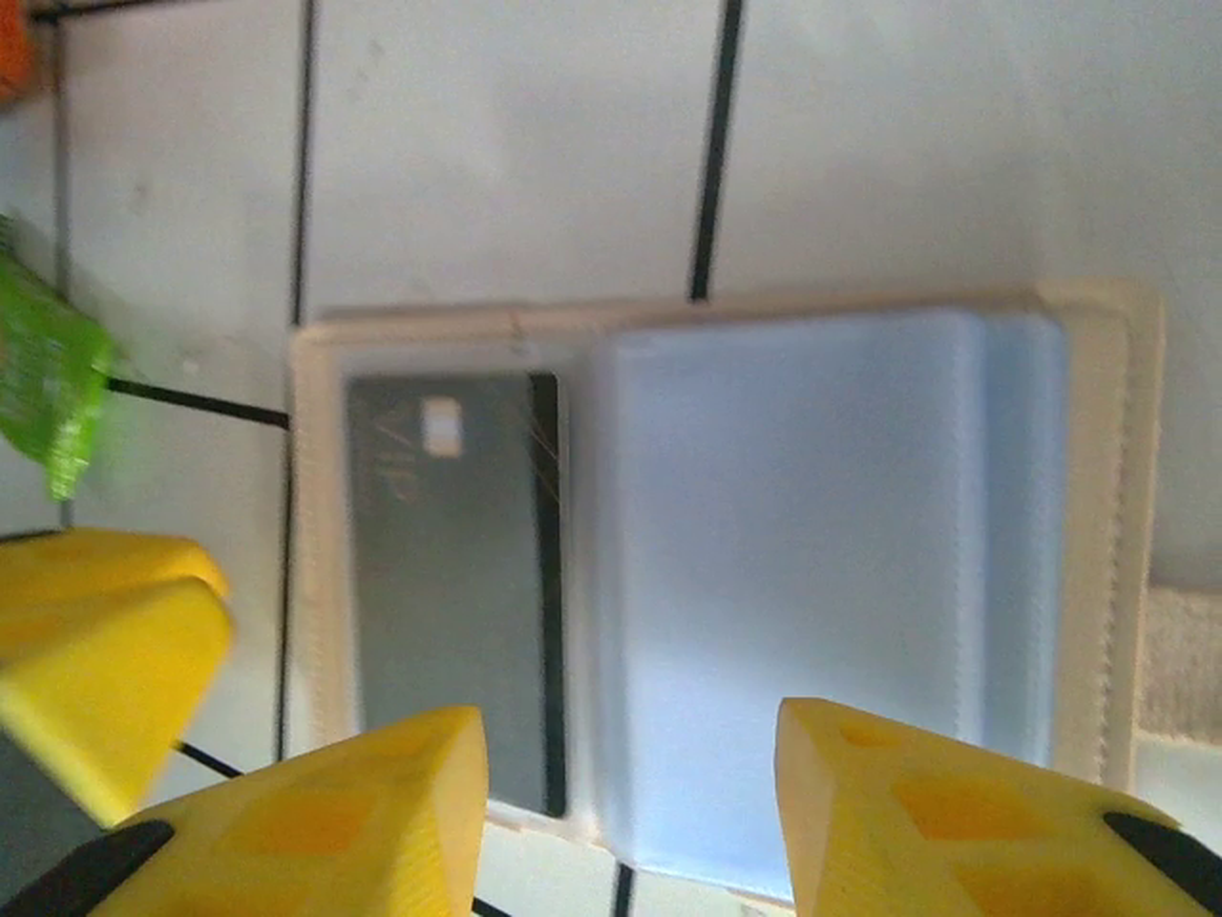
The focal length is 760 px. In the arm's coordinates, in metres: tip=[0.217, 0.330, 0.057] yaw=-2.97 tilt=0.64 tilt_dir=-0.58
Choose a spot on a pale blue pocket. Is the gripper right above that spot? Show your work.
Pale blue pocket: at (821, 574)
Going straight down, the gripper lands at: (732, 662)
Gap right in the picture ≈ 0.015 m
Gap up in the picture ≈ 0.017 m
Picture right, in the arm's axes = (cos(yaw), sin(yaw)) = (cos(-2.97), sin(-2.97)) = (-0.985, -0.171)
Picture up, in the arm's axes = (-sin(yaw), cos(yaw)) = (0.171, -0.985)
Move = gap right × picture right + gap up × picture up = 0.015 × (-0.985, -0.171) + 0.017 × (0.171, -0.985) = (-0.012, -0.019) m
Target = tip + move = (0.217, 0.330) + (-0.012, -0.019) = (0.205, 0.311) m
Length of the move = √((-0.012)² + (-0.019)²) = 0.022 m
Lined up (within 0.02 m)? 0.022 ≥ 0.02, so no
